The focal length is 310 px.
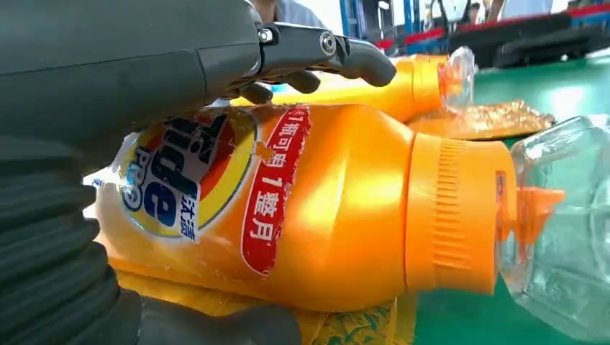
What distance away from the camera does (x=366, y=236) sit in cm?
10.8

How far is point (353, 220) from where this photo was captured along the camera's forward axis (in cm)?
10.8

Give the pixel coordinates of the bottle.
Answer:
(323, 208)
